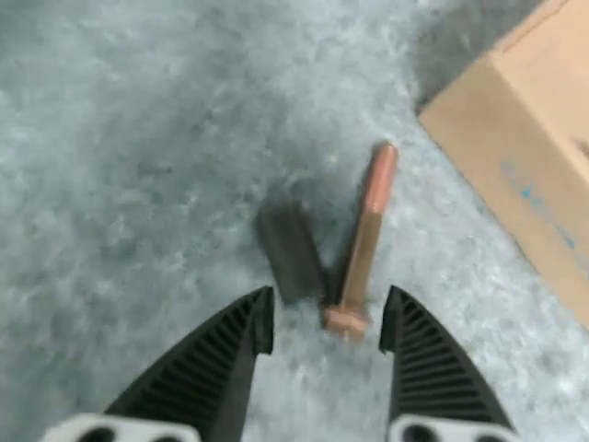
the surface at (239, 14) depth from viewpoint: 6.8 inches
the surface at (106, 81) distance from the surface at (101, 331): 3.7 inches
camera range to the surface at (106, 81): 6.3 inches
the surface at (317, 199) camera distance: 6.4 inches
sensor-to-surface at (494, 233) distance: 6.8 inches
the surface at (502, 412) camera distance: 3.3 inches
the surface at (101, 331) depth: 5.7 inches
